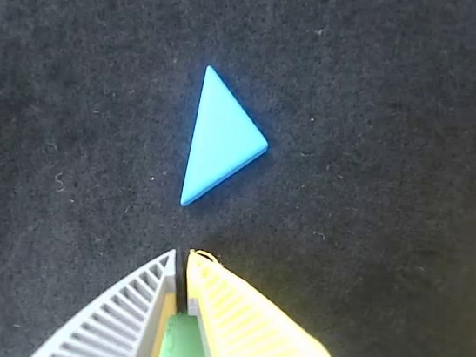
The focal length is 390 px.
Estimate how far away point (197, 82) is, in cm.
13.7
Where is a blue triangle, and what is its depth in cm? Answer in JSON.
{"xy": [219, 138], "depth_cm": 12.6}
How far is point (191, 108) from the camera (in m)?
0.14
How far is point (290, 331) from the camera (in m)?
0.09
